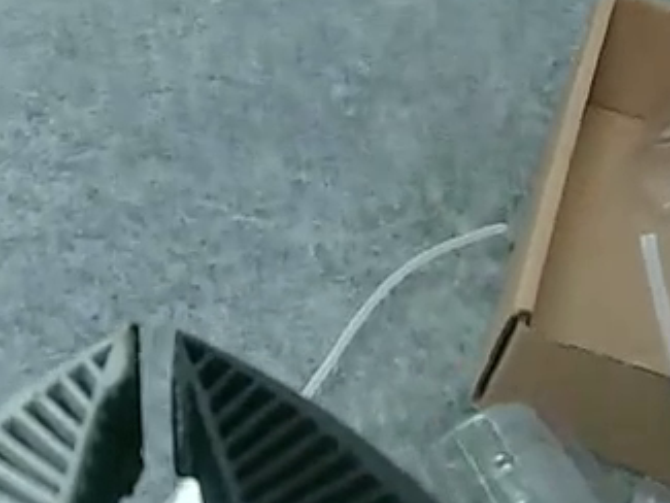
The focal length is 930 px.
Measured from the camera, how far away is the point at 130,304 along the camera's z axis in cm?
27.6

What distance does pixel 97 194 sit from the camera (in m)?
0.294

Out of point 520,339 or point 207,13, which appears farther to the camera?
point 207,13

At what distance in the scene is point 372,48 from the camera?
0.335m

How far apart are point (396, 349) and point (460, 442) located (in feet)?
0.102

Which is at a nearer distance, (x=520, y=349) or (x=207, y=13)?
(x=520, y=349)

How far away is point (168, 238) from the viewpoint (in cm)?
28.8

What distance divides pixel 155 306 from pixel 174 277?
0.011m

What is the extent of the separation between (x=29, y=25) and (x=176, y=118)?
71 mm

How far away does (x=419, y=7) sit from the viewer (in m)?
0.348

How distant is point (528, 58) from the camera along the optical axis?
339 mm

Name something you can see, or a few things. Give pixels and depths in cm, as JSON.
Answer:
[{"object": "box", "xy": [549, 211], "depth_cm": 26.6}]

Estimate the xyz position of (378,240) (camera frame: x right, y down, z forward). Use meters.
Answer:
(0.013, -0.004, 0.294)

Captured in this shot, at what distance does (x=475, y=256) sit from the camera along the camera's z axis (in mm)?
295

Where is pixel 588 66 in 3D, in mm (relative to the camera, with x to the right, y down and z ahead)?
(76, -56, 288)

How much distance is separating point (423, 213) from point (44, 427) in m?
0.211

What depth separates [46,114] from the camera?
1.011ft
